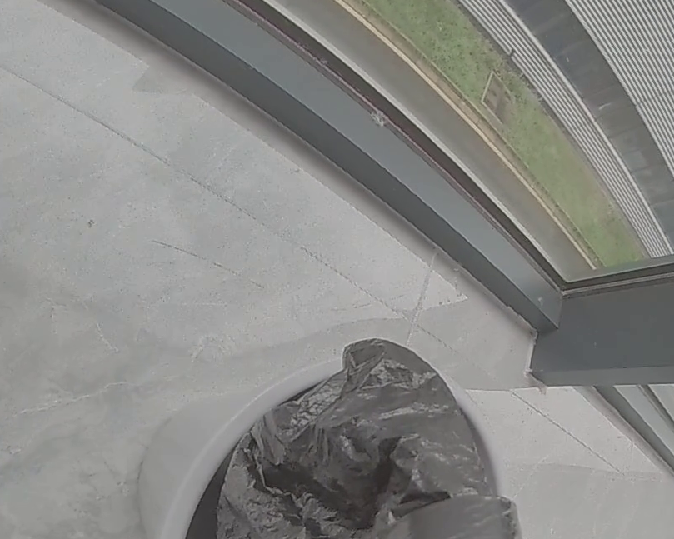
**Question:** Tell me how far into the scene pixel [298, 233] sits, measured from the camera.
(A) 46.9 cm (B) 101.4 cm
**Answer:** (A) 46.9 cm

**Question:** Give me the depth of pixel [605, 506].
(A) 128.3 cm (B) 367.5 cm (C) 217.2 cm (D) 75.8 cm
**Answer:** (D) 75.8 cm

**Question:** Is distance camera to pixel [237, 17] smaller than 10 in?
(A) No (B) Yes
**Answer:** (A) No

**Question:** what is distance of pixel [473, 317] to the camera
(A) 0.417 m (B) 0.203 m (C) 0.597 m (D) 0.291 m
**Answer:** (C) 0.597 m

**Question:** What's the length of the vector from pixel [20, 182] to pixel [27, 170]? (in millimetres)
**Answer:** 13 mm

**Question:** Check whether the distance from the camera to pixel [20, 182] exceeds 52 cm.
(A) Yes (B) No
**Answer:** (B) No

